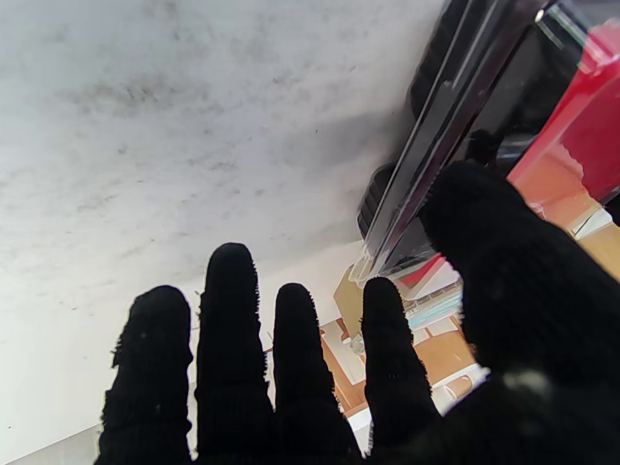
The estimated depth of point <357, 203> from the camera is two hundred six millimetres.
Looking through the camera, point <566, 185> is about one hundred twenty-four millimetres away.
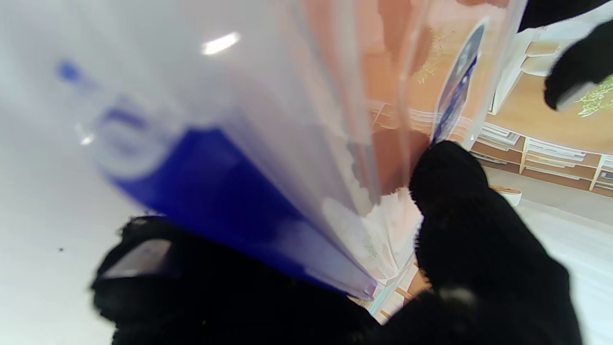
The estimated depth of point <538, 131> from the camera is five hundred ninety-four millimetres.
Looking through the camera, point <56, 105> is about seventy-one millimetres away.
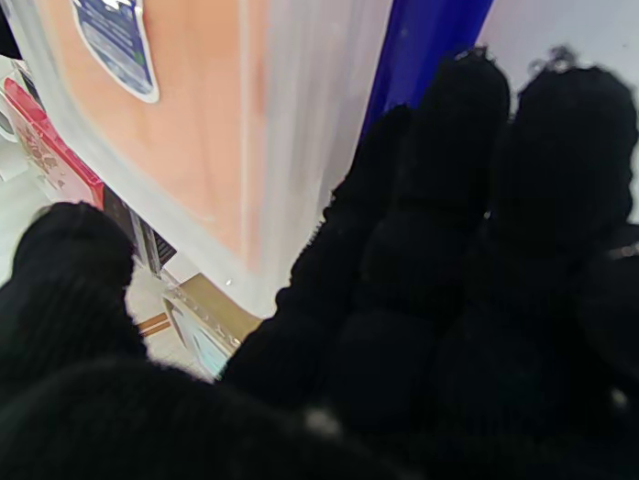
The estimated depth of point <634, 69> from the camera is one hundred nineteen millimetres.
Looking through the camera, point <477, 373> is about eighty-four millimetres away.
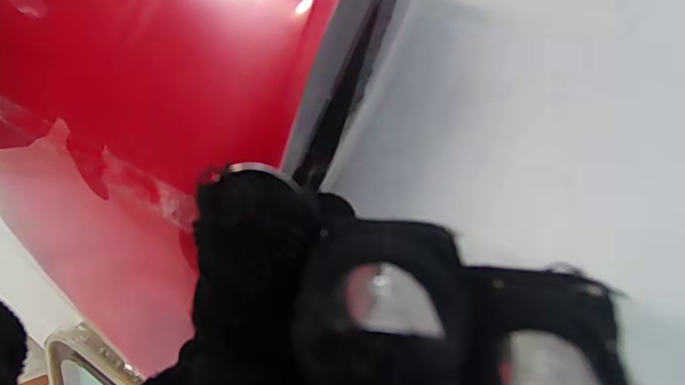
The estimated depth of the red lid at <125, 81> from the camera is one hundred twenty-six millimetres.
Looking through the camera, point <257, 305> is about seventy-eight millimetres away.
